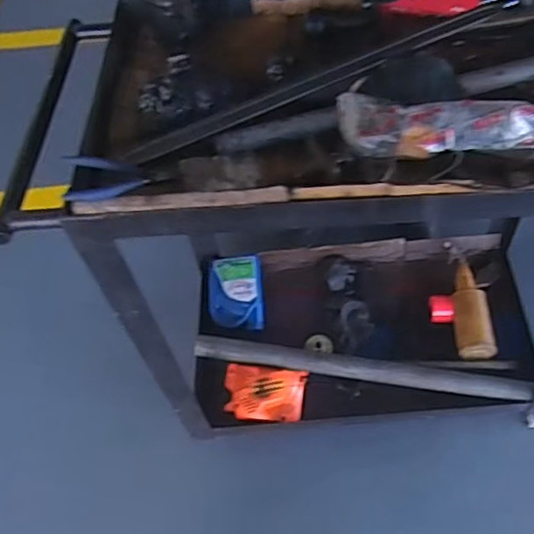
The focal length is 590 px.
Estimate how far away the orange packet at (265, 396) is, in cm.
129.5
